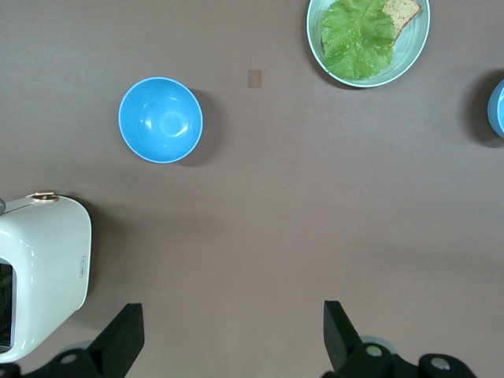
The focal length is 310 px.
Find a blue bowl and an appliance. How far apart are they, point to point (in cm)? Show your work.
Blue bowl: at (160, 120), depth: about 52.5 cm
Appliance: at (43, 268), depth: about 44.4 cm
Difference across the image: about 27.8 cm
Depth difference = 52.5 - 44.4 = 8.1 cm
Total distance = sqrt(difference across the image^2 + depth difference^2) = sqrt(27.8^2 + 8.1^2) = 29.0 cm
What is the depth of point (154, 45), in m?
0.513
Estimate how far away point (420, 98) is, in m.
0.528
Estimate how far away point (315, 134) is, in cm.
54.0
